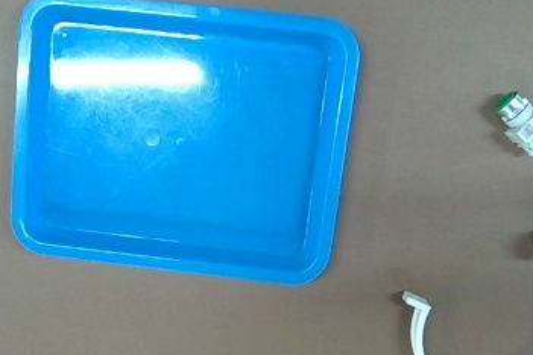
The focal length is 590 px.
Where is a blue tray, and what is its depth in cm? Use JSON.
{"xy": [181, 129], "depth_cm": 60.9}
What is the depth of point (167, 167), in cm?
61.7
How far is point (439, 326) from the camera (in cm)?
63.5
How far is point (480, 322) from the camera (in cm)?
63.2
